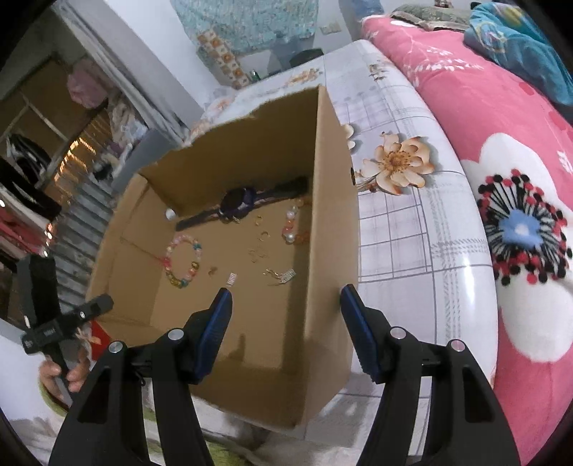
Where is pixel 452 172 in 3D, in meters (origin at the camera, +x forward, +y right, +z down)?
(0.165, 0.167, -0.064)

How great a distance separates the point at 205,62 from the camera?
4.979 feet

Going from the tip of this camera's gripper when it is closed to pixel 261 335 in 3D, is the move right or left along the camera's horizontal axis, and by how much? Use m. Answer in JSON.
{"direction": "left", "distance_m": 0.024}

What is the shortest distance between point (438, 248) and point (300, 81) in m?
0.483

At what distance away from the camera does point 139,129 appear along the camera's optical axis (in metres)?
1.327

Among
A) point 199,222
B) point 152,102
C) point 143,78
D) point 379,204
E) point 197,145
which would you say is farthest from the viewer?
point 152,102

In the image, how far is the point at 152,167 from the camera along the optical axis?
0.266 meters

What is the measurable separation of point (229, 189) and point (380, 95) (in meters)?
0.272

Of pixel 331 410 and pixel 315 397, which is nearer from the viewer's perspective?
pixel 315 397

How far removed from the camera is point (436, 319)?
127mm

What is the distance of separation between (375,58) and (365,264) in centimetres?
44.7

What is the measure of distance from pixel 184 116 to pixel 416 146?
6.712 ft

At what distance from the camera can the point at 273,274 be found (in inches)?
8.81

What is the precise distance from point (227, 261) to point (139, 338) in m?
0.144

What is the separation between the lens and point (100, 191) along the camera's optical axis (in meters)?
1.831

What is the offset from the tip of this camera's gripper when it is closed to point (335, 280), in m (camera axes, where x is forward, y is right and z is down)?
(-0.016, 0.026, -0.013)

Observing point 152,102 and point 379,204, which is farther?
point 152,102

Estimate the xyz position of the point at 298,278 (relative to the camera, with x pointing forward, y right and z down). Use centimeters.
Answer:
(20.9, 1.4, 4.0)

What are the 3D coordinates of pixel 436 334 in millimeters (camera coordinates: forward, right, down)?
(122, 112, 72)

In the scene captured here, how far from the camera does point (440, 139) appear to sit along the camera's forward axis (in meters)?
0.186

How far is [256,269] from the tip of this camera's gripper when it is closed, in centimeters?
11.1

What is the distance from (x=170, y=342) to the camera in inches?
2.65

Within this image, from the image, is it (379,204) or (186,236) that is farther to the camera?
(186,236)

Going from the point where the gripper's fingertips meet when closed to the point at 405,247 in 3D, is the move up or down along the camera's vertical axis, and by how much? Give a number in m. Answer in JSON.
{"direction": "up", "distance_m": 0.028}

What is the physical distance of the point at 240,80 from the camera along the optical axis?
1.650 m

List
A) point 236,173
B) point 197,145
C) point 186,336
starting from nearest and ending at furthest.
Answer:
point 186,336 → point 197,145 → point 236,173

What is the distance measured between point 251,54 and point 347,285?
7.366ft
